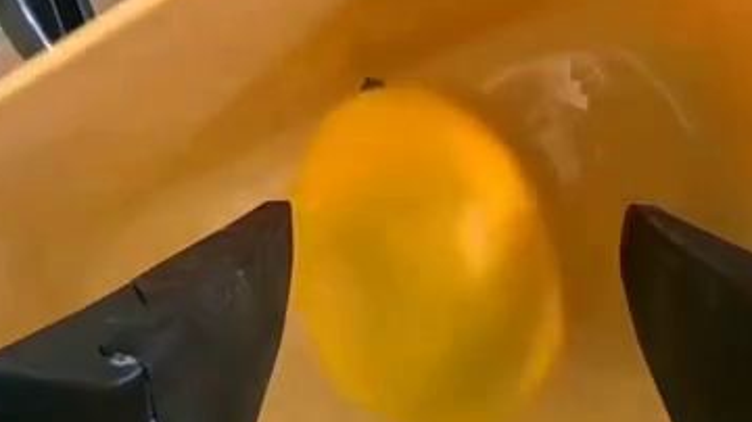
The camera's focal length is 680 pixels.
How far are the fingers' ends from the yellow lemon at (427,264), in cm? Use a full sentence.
The gap from the gripper tips to the yellow lemon at (427,264) is around 1 centimeter.
